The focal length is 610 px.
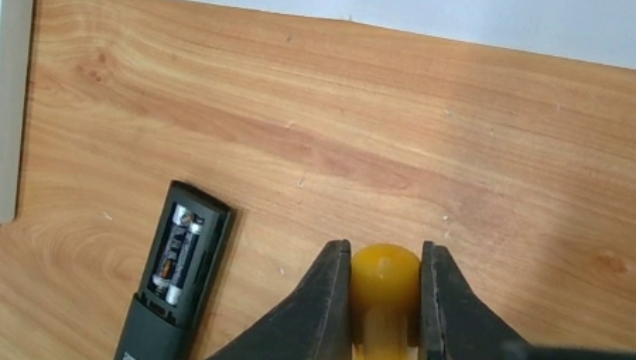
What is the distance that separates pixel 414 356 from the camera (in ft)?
0.433

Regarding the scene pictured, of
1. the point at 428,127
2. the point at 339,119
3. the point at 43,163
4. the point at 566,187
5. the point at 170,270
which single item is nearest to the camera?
the point at 566,187

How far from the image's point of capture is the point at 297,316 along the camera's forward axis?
9.8 cm

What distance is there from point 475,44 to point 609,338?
11.7 cm

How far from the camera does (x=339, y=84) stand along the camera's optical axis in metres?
0.259

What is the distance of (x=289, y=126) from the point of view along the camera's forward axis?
10.77 inches

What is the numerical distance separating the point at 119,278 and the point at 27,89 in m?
0.131

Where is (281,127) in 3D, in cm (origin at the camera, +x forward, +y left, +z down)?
(27.6, 1.5, -2.3)

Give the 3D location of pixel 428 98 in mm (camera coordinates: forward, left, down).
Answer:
(237, -44, -32)

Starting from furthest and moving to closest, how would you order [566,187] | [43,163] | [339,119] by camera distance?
1. [43,163]
2. [339,119]
3. [566,187]

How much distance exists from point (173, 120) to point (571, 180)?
0.195 m

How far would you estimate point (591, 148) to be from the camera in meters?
0.203

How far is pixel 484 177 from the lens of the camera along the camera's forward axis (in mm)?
225

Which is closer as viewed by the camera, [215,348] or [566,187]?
[566,187]

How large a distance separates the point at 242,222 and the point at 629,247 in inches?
6.63

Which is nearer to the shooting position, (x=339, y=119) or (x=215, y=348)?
(x=339, y=119)

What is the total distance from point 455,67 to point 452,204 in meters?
0.053

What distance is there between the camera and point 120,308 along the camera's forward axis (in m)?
0.333

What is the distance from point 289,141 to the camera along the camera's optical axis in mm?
274

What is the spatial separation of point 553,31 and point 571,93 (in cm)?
2.3

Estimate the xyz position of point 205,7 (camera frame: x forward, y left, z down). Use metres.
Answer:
(0.301, 0.053, -0.083)

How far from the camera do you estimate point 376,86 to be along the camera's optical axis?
25.0 centimetres
